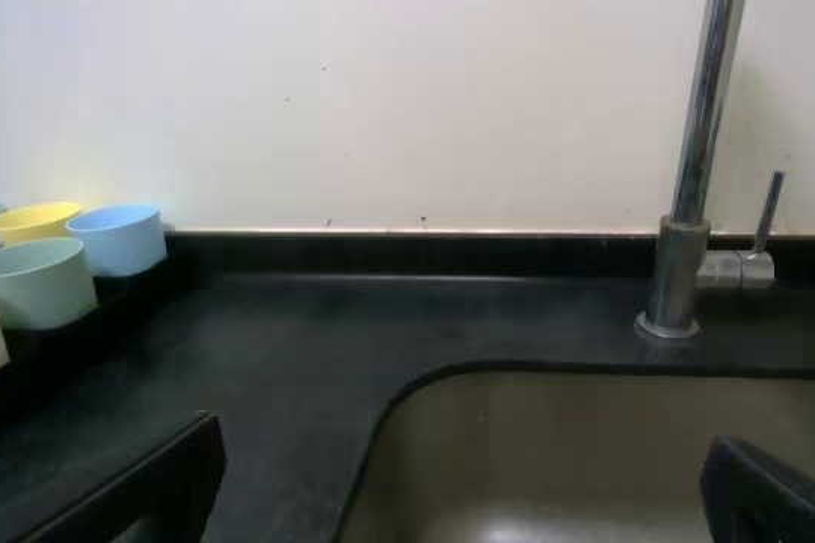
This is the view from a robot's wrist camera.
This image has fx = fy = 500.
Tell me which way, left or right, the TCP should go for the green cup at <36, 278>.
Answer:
For the green cup at <36, 278>, it's left.
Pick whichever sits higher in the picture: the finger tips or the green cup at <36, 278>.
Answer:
In the picture, the green cup at <36, 278> appears higher than the finger tips.
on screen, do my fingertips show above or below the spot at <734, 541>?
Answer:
The fingertips appear above the spot at <734, 541> in the frame.
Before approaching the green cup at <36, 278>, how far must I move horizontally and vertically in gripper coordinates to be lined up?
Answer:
It's 12.7 inches left and 3.9 inches down.
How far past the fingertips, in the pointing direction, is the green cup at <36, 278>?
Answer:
9.7 inches more.
